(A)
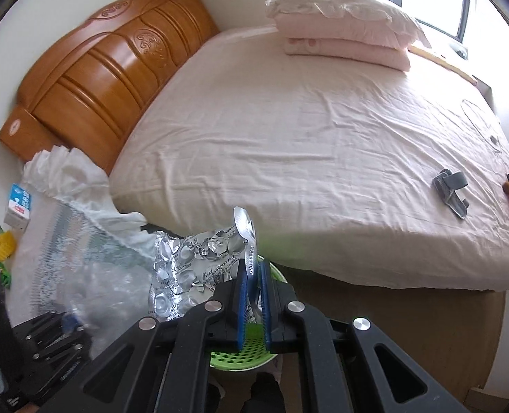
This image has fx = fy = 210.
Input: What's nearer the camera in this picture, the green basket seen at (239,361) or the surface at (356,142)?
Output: The green basket seen at (239,361).
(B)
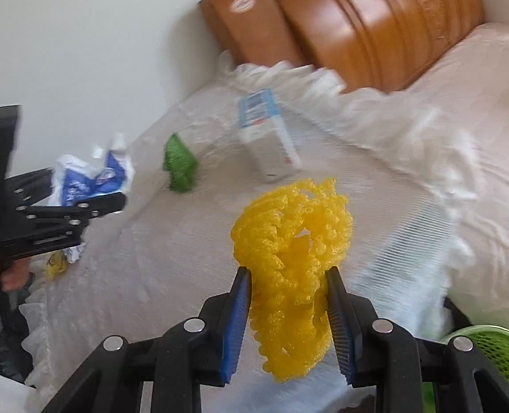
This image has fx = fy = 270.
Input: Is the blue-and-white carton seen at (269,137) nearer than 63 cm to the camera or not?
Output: Yes.
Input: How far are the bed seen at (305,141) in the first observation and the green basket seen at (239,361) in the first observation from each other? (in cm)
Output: 58.2 cm.
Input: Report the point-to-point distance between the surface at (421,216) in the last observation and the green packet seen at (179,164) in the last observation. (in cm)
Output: 30.6 cm.
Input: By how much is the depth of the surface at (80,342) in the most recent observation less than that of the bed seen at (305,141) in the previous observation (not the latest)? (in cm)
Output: 26.4 cm.
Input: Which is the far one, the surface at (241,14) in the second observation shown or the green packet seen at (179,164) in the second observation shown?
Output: The surface at (241,14) in the second observation shown.
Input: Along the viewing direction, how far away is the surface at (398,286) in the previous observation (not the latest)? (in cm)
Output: 52.8 cm.
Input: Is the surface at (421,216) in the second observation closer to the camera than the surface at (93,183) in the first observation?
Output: Yes.
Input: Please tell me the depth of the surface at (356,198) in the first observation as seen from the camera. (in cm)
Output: 46.0 cm.
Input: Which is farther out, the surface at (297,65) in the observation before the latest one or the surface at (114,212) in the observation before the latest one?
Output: The surface at (297,65) in the observation before the latest one.
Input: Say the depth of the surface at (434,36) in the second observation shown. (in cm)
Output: 68.1 cm.
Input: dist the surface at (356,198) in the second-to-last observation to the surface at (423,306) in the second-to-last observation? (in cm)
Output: 77.4 cm.
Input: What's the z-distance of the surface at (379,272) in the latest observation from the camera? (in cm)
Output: 20.8 cm.
